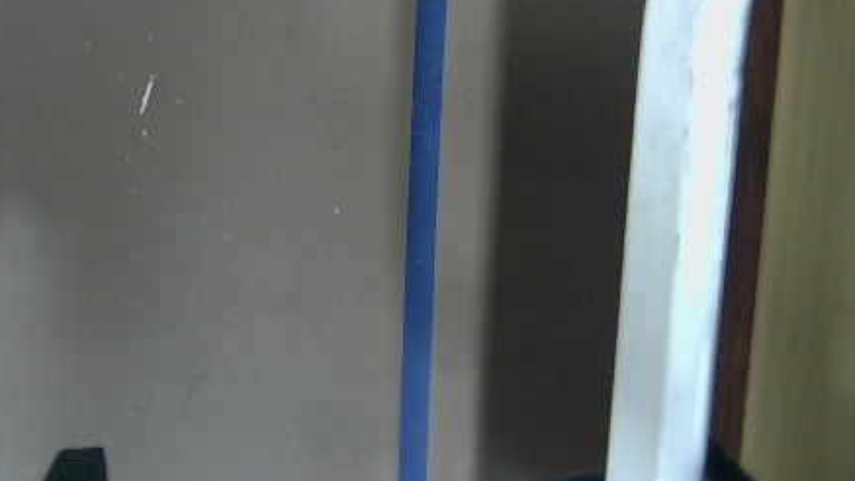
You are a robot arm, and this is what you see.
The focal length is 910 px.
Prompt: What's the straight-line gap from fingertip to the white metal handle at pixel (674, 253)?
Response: The white metal handle at pixel (674, 253) lies roughly 6.8 centimetres from the fingertips.

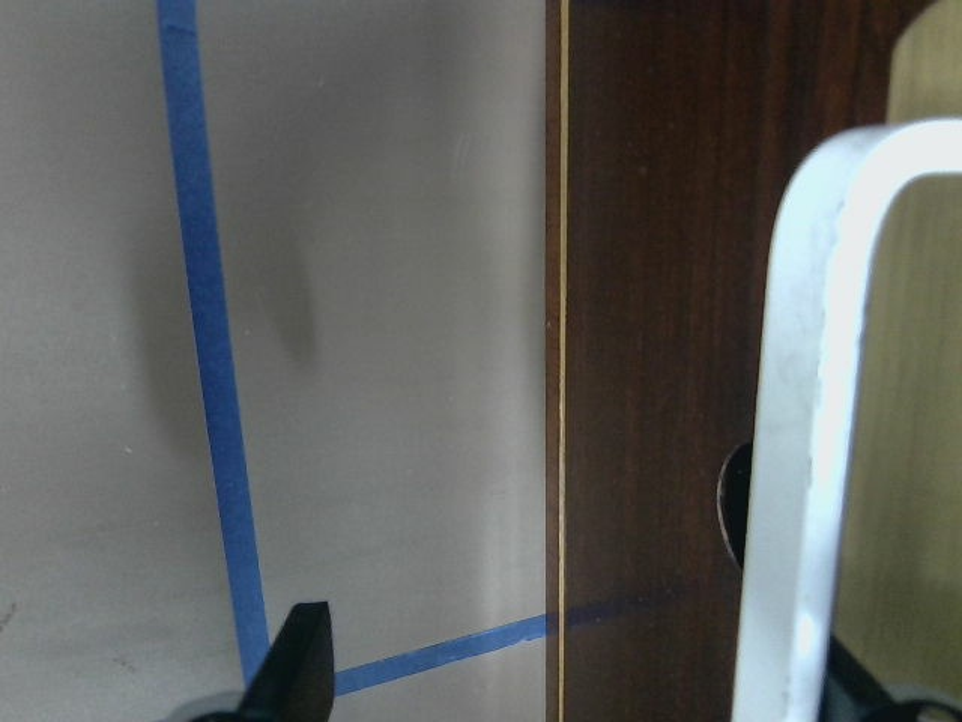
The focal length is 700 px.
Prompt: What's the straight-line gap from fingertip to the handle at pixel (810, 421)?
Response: The handle at pixel (810, 421) lies roughly 8.1 centimetres from the fingertips.

